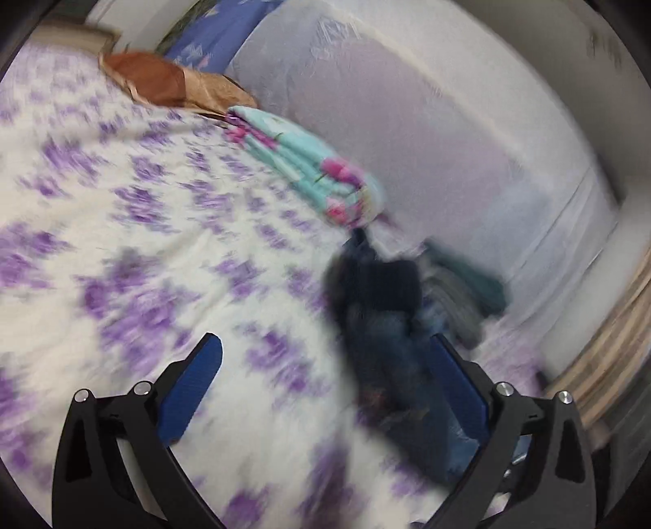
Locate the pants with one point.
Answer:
[385, 333]

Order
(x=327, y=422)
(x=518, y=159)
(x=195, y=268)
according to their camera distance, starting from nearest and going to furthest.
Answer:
(x=327, y=422)
(x=195, y=268)
(x=518, y=159)

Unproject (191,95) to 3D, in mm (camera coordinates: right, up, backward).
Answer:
(-290, 379, -396)

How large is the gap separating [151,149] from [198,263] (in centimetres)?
17.1

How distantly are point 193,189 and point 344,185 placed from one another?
349 mm

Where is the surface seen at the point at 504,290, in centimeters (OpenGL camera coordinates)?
(46.2, -5.9, -51.5)

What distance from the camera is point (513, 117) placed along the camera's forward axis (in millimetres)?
657

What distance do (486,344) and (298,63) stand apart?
48.35 inches

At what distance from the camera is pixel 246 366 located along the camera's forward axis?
4.52 inches

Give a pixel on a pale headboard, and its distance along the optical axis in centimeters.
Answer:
(427, 122), 73.9 centimeters

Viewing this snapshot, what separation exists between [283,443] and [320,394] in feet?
0.139

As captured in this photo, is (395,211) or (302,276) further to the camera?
(395,211)

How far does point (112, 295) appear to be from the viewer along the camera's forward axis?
0.278 feet

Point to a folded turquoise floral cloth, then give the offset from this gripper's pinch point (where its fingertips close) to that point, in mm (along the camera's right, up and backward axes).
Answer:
[309, 162], offset (-30, 259, -373)

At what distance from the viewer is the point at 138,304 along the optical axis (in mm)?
95

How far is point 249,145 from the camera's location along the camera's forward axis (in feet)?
1.635

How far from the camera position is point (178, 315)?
11.0cm

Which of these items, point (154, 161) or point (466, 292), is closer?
point (154, 161)

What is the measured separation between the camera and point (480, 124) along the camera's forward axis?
2.298 feet

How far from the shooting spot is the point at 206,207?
0.675 ft
